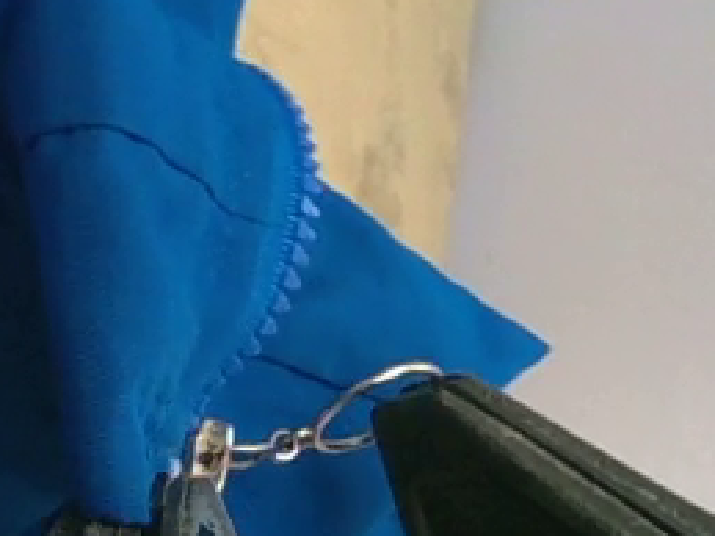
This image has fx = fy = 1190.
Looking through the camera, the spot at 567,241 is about 78.9 cm away.
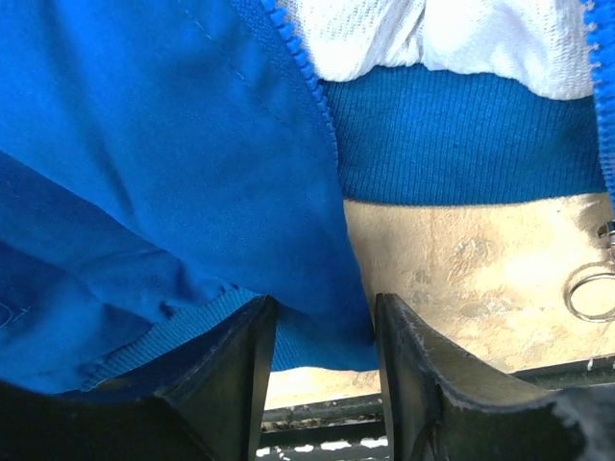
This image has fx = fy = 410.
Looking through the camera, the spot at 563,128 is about 9.6 cm away.
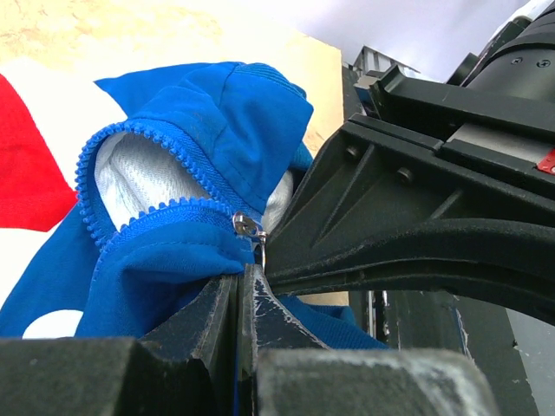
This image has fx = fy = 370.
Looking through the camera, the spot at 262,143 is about 15.3 cm away.
